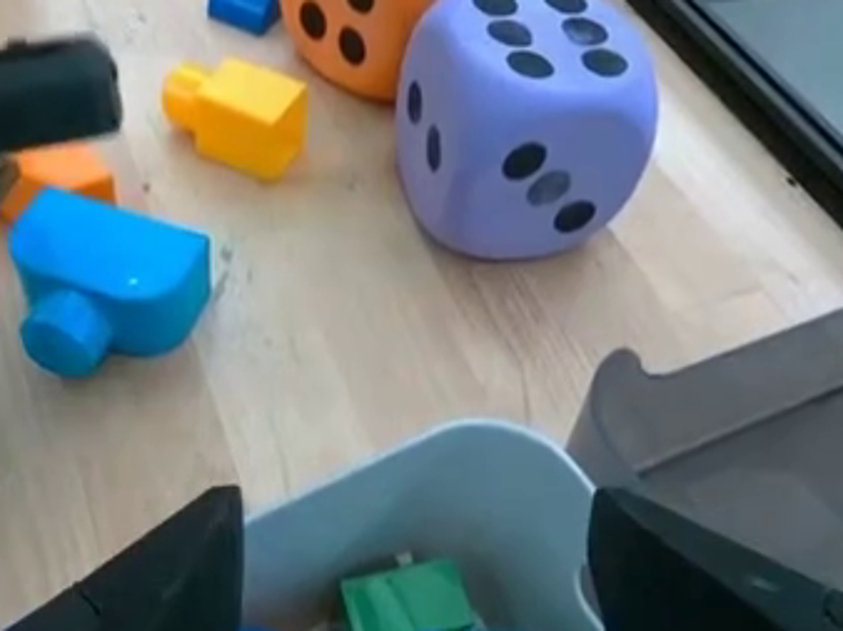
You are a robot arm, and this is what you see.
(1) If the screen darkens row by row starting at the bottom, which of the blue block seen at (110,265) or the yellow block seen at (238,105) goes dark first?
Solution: the blue block
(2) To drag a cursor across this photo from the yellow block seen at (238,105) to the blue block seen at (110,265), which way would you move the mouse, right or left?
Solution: left
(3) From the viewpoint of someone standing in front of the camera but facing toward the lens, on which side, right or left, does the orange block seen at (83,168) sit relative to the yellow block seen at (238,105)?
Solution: right
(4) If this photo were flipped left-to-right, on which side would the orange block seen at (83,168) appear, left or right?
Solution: right
